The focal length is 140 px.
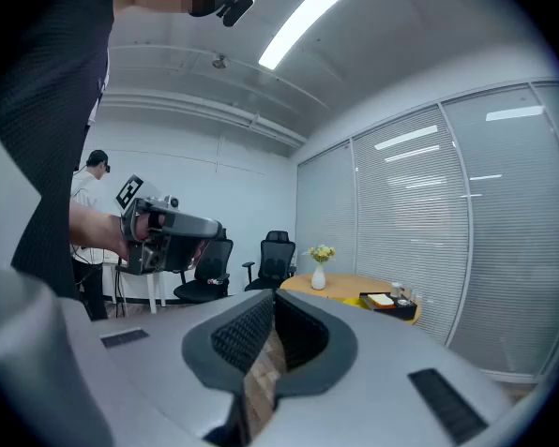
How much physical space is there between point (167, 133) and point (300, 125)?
2.392m

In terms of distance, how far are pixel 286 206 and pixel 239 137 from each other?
4.976 feet

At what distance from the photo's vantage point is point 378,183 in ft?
4.252

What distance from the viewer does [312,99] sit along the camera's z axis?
208.4 cm

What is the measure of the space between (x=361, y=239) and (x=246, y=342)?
5.400ft

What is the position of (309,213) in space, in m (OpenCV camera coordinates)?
(0.468, -0.163, 2.215)

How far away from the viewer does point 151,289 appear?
1.385 meters

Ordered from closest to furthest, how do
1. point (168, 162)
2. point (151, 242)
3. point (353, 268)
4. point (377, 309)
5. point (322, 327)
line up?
point (322, 327) < point (151, 242) < point (377, 309) < point (353, 268) < point (168, 162)

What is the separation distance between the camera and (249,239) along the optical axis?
7.291 ft

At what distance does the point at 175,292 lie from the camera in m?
1.214

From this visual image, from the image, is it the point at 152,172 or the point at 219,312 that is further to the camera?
the point at 152,172

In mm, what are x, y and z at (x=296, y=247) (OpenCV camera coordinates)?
(298, 419, 2403)

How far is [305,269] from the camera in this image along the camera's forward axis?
7.154 feet

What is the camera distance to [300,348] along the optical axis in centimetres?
7.4

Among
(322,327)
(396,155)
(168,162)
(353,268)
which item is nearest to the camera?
(322,327)

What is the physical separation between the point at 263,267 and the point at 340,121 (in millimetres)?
2413

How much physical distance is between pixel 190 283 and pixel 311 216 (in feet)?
6.297

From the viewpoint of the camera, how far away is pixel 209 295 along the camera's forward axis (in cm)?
126.9

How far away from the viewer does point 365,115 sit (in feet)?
4.460

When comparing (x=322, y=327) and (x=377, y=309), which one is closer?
(x=322, y=327)

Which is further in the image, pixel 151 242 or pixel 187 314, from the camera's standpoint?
pixel 151 242

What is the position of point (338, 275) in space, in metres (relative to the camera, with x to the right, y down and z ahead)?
(0.603, 0.531, 1.356)

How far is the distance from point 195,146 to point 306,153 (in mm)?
1845
